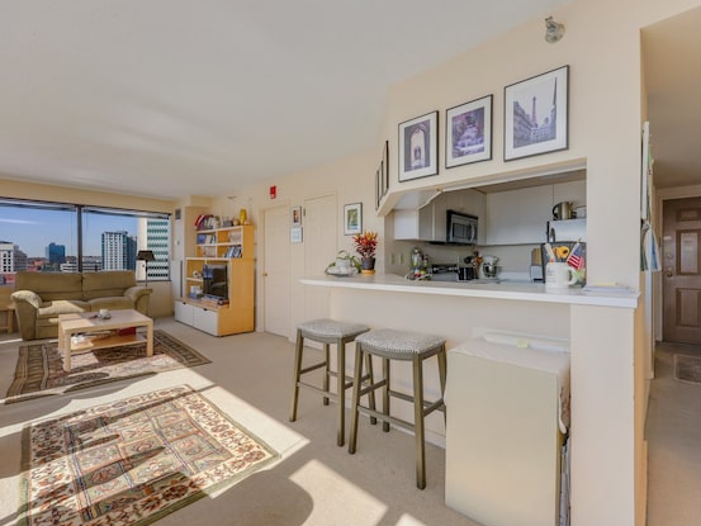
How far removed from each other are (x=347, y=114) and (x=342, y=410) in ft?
7.50

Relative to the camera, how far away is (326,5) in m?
1.60

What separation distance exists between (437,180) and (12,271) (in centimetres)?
674

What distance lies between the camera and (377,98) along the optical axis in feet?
8.29

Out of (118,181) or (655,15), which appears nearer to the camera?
(655,15)

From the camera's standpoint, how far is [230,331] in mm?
5200

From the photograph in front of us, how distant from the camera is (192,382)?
10.5 ft

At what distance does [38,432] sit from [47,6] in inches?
98.8

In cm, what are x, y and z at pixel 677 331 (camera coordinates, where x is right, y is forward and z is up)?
(461, 451, -96)

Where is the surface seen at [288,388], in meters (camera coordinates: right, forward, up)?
(-0.55, 3.04, -1.13)

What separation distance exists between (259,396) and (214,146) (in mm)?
2583

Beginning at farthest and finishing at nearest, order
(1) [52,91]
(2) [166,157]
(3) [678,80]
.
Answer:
(2) [166,157] > (1) [52,91] > (3) [678,80]

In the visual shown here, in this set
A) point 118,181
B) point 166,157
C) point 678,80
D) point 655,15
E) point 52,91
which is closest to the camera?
point 655,15

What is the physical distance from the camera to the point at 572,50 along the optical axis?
1516 millimetres

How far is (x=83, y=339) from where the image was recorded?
160 inches

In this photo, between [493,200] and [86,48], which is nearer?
[86,48]

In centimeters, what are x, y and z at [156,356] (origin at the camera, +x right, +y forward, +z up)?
(-225, 403, -110)

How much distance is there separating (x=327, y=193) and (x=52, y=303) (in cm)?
439

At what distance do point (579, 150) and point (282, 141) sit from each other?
9.03ft

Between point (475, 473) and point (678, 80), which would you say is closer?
point (475, 473)

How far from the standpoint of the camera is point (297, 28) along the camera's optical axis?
1.77m

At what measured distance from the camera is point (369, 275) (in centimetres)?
292

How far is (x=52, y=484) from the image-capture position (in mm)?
1798
